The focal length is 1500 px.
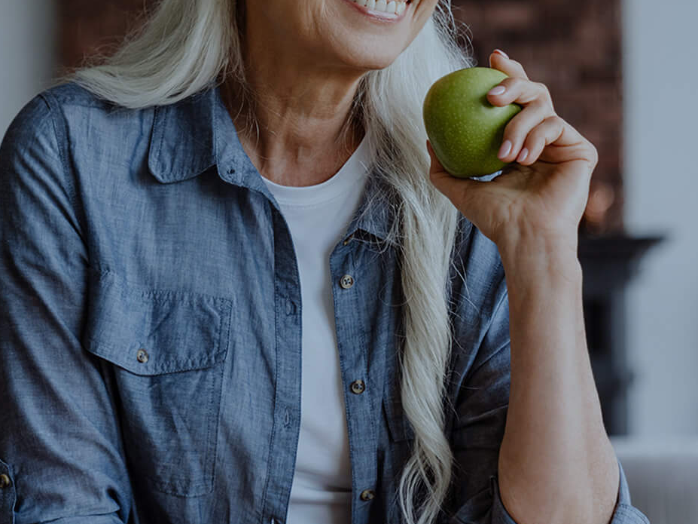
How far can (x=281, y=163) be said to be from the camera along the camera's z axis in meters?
1.48

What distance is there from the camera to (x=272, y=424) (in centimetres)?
136

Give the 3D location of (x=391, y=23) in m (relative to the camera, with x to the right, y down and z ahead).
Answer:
(0.04, -0.23, 1.41)

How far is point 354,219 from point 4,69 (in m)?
4.12

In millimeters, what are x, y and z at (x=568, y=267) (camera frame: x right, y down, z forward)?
(185, 4, 1271)

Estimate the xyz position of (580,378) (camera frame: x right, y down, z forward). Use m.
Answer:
(0.19, 0.10, 1.26)

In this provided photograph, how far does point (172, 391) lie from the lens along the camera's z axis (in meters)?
1.33

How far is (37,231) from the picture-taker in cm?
130

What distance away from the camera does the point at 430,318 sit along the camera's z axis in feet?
4.52

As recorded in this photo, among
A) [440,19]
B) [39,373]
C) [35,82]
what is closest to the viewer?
[39,373]

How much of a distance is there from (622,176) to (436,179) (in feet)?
12.6

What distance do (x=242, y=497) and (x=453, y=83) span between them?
0.41m

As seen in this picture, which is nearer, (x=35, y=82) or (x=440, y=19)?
(x=440, y=19)

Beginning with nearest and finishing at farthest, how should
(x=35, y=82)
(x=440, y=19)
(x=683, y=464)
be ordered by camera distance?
(x=440, y=19), (x=683, y=464), (x=35, y=82)

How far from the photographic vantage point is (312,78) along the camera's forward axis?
4.79ft

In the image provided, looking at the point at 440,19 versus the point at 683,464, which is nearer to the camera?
the point at 440,19

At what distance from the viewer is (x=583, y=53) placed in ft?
16.7

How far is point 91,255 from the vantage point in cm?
131

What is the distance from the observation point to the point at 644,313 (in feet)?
17.0

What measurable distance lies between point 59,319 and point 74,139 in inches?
7.1

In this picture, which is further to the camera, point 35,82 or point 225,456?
point 35,82

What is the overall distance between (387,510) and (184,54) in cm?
48

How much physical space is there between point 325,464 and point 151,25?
50 cm
